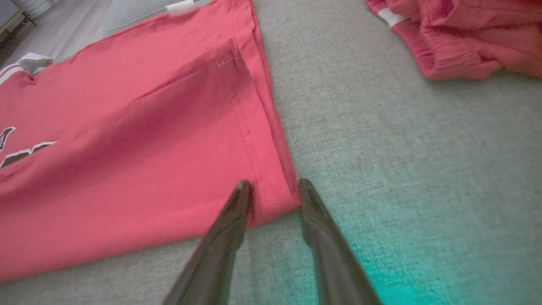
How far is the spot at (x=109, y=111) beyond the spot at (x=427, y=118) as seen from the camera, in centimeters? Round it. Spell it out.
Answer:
Five centimetres.
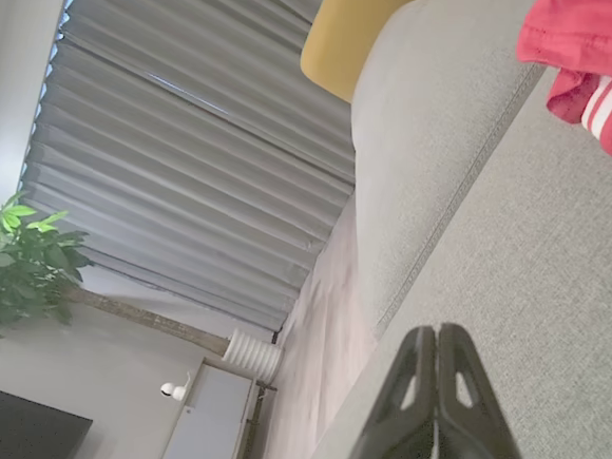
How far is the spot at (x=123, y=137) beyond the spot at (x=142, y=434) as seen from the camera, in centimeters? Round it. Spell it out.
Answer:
Ninety-five centimetres.
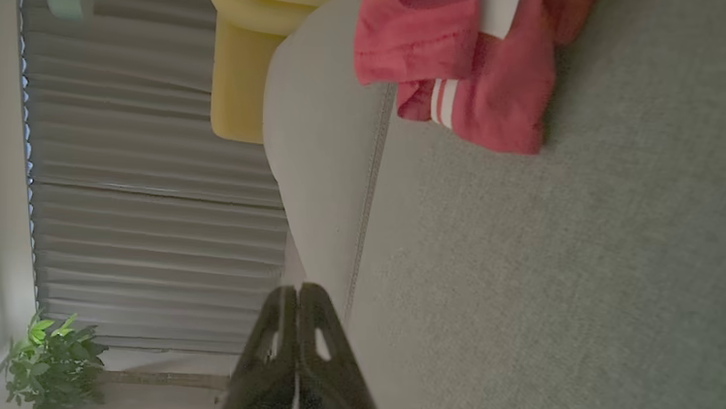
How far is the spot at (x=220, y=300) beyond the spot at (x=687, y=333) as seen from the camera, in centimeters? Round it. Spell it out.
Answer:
Three hundred eighty-nine centimetres.
